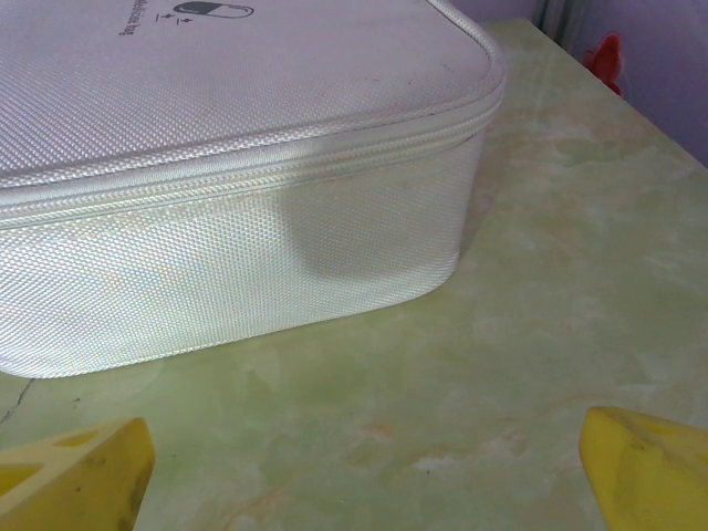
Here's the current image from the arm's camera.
- sensor-to-spot at x=345, y=94 distance (mm): 135
- the spot at x=422, y=333 depth from viewpoint (mm): 188
- closest between the spot at x=75, y=386 and the spot at x=319, y=500: spot at x=319, y=500
- Distance (the spot at x=422, y=333, the spot at x=141, y=354) (mm): 118
- the spot at x=141, y=354 distance to camera (mm): 175
